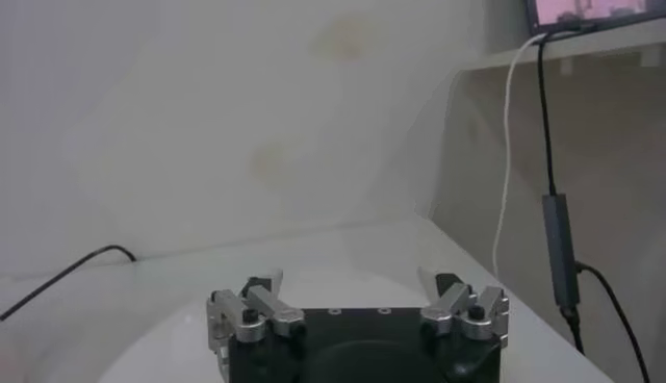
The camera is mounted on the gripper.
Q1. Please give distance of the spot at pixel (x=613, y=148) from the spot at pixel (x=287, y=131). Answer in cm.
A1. approx 62.1 centimeters

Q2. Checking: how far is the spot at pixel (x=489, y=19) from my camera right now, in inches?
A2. 23.1 inches.

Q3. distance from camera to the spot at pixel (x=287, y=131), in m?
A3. Estimated at 0.582 meters.

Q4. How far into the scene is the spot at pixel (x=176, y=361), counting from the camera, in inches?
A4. Looks like 13.1 inches.

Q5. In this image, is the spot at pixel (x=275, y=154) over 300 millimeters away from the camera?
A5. yes

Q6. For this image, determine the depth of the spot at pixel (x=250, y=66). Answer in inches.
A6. 21.5 inches or so.

